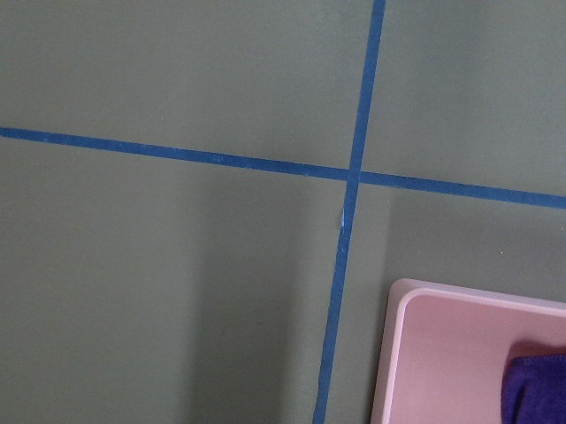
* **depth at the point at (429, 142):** 34.2 centimeters.
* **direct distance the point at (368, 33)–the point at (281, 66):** 7.9 centimeters.
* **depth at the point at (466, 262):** 33.8 centimeters.
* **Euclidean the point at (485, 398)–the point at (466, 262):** 11.2 centimeters.
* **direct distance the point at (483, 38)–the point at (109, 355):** 42.8 centimeters.
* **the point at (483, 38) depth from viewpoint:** 33.8 centimeters.
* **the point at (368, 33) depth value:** 34.9 centimeters.
